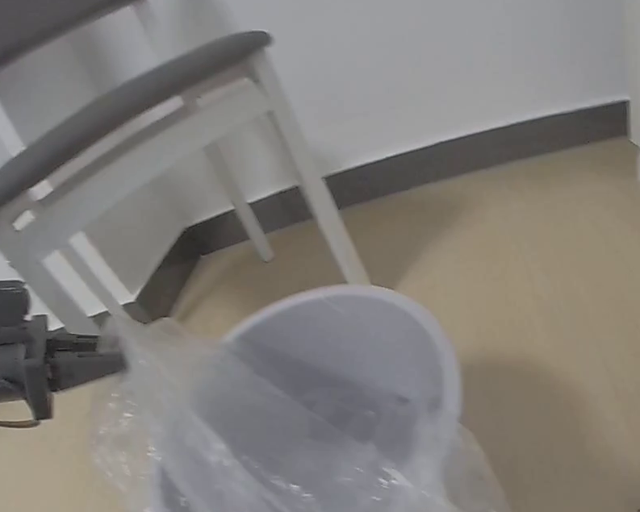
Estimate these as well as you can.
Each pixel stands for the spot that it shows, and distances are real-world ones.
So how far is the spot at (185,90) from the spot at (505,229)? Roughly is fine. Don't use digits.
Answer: Fifty-six centimetres.
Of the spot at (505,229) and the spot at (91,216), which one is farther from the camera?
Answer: The spot at (505,229).
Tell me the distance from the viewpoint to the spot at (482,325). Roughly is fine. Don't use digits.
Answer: Fifty-five centimetres.
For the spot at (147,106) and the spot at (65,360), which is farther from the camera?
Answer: The spot at (147,106).
